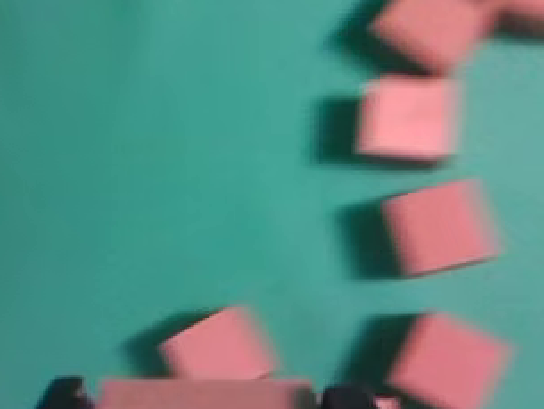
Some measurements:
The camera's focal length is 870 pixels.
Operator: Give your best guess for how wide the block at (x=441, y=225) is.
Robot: Somewhere near 0.042 m.
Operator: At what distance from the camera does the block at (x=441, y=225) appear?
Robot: 0.336 m from the camera.
